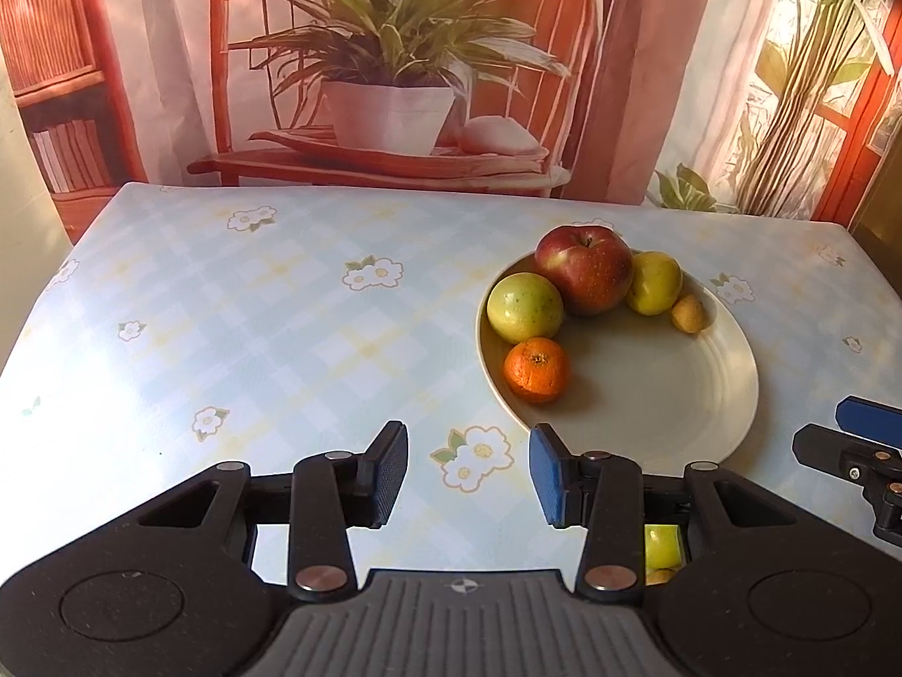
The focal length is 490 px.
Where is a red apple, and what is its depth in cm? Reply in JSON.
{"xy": [586, 262], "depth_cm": 30.5}
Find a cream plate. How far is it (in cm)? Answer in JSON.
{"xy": [656, 395], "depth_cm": 30.5}
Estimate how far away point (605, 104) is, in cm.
50.1
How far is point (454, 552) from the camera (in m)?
0.234
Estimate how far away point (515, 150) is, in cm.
53.5
